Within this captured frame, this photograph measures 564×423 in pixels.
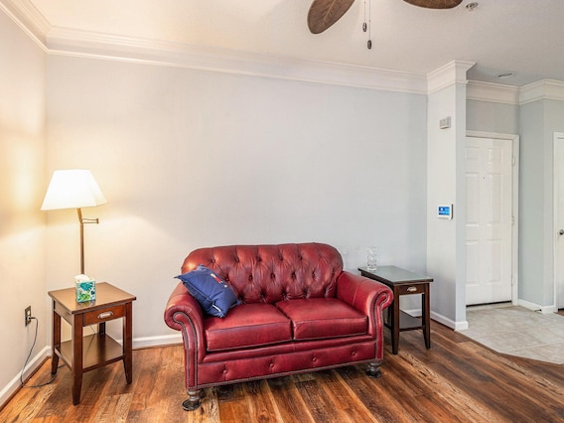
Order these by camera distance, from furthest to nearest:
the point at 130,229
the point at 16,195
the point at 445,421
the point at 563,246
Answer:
the point at 563,246 → the point at 130,229 → the point at 16,195 → the point at 445,421

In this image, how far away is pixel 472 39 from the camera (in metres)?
2.98

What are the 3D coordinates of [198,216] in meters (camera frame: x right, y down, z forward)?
(-0.79, 0.05, 3.22)

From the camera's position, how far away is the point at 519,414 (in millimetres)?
2097

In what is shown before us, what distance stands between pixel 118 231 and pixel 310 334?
6.22ft

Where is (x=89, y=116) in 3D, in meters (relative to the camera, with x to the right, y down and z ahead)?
(-1.66, -0.82, 2.97)

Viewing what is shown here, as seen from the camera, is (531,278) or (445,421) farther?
(531,278)

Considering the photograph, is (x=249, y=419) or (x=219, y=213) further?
(x=219, y=213)

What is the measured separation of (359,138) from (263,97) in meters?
1.13

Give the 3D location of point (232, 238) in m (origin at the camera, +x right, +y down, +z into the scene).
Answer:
(-0.47, 0.26, 3.30)

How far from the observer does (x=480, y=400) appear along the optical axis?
225 centimetres

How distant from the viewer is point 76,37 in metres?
2.88

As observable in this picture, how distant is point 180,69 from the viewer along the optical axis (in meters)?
3.16

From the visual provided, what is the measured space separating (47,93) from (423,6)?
295 cm

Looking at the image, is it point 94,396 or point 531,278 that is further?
point 531,278

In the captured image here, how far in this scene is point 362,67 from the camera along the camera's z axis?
358cm

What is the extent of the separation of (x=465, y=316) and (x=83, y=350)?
140 inches

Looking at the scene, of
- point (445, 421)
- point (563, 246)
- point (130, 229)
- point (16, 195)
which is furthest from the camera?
point (563, 246)

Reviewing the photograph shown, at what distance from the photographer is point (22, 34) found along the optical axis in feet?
8.22

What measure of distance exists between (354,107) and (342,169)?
69cm

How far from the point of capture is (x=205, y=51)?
3.15m

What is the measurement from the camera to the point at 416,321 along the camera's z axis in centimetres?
322

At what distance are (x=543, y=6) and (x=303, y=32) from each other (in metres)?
1.79
